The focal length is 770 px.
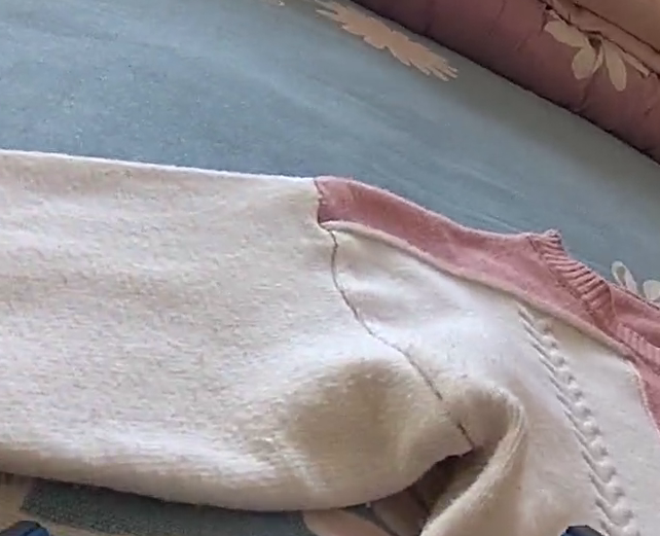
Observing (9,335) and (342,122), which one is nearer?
(9,335)

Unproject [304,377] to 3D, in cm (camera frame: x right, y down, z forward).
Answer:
(-0.7, 3.0, 21.2)

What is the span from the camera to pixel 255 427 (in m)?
0.194

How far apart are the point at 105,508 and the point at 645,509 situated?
19.1 cm

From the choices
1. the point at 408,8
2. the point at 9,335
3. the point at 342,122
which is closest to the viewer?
the point at 9,335

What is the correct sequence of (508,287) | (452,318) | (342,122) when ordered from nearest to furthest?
1. (452,318)
2. (508,287)
3. (342,122)

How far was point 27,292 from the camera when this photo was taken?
0.193m

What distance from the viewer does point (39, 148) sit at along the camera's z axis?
0.268 m

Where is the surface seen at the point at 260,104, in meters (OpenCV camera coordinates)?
(-0.036, -0.087, 0.401)

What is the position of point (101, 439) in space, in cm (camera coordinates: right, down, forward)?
(-5.1, 3.8, 16.4)

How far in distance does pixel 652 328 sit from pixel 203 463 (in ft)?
0.978

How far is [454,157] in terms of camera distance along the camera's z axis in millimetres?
492

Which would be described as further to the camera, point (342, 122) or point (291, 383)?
point (342, 122)

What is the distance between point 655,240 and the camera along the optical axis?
0.561m

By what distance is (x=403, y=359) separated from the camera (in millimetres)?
213

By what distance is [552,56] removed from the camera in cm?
83.7

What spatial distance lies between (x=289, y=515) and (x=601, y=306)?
24.1cm

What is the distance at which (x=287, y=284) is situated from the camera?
0.835 feet

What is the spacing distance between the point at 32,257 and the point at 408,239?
0.170 metres

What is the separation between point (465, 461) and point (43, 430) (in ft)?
0.363

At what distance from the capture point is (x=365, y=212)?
32.1 centimetres

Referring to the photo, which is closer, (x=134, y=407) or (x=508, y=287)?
(x=134, y=407)

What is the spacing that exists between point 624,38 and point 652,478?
74.2 cm
